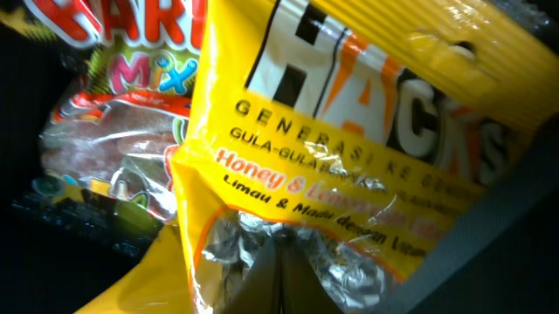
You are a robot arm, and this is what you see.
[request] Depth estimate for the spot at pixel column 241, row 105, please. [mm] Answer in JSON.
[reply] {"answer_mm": 76}
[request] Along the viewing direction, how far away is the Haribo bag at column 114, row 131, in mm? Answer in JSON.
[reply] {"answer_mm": 115}
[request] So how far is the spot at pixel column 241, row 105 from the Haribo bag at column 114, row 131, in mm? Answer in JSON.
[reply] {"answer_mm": 69}
